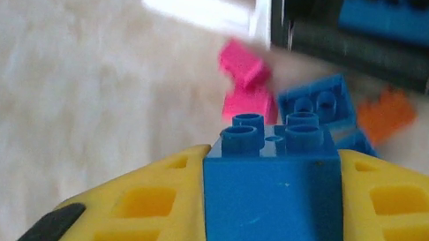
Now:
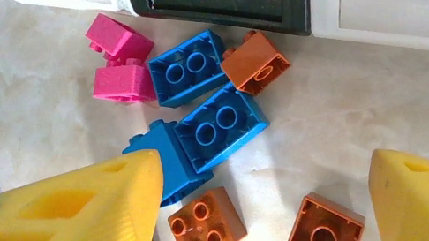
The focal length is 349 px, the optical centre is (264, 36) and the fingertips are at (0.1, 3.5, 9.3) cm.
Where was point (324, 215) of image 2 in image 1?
out of view
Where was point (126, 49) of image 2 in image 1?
[255, 77]
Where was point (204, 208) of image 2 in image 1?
out of view
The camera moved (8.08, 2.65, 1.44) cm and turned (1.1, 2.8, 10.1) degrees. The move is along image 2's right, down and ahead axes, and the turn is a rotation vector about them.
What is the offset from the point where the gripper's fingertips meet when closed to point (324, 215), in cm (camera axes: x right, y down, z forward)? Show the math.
Match in image 1: out of view, so can't triangulate
Estimated depth: about 17.5 cm
Right of the camera: about 3.1 cm
Down from the camera: about 9.1 cm
Offset = (right, down, depth) - fingertips = (3.1, 9.1, 17.5) - (0.1, 3.5, 9.3) = (3.0, 5.6, 8.2) cm
Would closing now pinch that exact spot? no
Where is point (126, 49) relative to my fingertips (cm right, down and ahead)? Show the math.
Match in image 1: (255, 77)
Lens distortion: small
With the camera's turn undone = (255, 77) rotated by (-1.1, -2.8, -10.1) degrees = (246, 86)
Shift in x = 246 - 126 = 120 px
Pixels from centre = 246 - 264 = -18 px
Depth = (focal length * move right - pixels from centre * move ahead) / shift = (349 * 8.08 - (-18) * 1.44) / 120 = (2819.92 - (-25.92)) / 120 = 2845.84 / 120 = 23.7 cm
Right of the camera = (x - centre x) * depth / focal length = (126 - 264) * 23.7 / 349 = -9.4 cm
Down from the camera = (y - centre y) * depth / focal length = (49 - 36) * 23.7 / 349 = 0.9 cm
Offset = (right, down, depth) - fingertips = (-9.4, 0.9, 23.7) - (0.1, 3.5, 9.3) = (-9.5, -2.6, 14.4) cm
Would closing now pinch that exact spot? no
